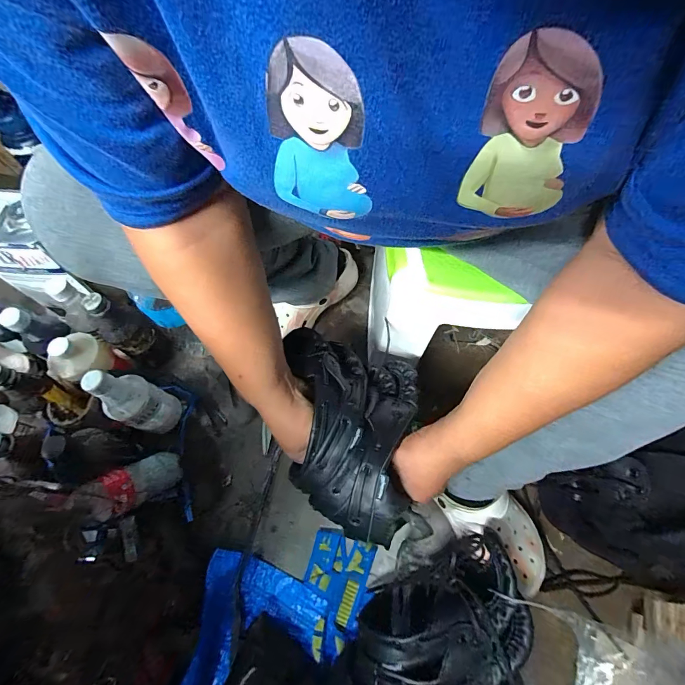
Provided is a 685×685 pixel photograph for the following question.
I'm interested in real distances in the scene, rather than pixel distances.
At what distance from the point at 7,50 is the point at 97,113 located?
0.033m

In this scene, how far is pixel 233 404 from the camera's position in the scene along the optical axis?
0.639 m

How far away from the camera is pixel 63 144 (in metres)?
0.200

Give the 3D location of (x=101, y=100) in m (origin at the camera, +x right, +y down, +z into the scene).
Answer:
(-0.109, -0.109, 0.163)

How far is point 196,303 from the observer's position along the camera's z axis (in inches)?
11.55

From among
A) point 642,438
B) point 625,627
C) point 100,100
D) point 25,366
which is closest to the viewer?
point 100,100

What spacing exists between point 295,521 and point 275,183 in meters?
0.516

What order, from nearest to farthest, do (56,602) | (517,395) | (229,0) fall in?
(229,0), (517,395), (56,602)

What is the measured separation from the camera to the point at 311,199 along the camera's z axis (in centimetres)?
19.6

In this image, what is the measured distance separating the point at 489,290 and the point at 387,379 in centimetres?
16.3

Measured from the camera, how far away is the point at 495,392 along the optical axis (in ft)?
0.948

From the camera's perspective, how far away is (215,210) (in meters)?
0.284

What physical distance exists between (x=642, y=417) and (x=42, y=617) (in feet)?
2.104

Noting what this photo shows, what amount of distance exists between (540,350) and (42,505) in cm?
54.8

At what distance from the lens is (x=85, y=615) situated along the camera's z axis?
43.0 centimetres

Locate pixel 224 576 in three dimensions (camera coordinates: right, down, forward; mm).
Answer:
(-163, 321, 495)

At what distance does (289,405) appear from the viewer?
36.1cm

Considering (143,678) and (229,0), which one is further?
(143,678)

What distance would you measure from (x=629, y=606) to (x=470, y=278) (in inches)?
19.54

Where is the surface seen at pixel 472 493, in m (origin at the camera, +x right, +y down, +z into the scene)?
(0.159, 0.184, 0.440)

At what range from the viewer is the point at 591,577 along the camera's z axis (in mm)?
507

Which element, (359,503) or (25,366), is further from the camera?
(25,366)

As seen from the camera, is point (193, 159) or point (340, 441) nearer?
point (193, 159)
